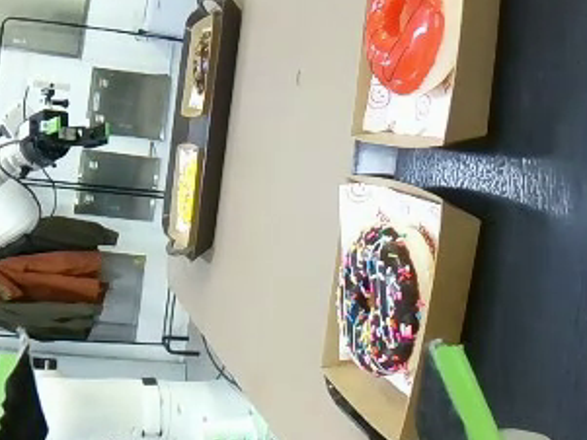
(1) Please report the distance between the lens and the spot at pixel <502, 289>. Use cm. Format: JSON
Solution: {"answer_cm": 37.4}
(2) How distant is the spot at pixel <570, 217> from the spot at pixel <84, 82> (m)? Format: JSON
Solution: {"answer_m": 4.365}
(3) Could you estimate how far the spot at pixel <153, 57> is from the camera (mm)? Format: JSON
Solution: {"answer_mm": 4452}
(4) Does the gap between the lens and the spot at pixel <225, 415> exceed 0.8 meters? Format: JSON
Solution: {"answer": true}
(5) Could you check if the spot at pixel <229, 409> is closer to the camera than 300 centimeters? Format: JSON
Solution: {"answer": true}
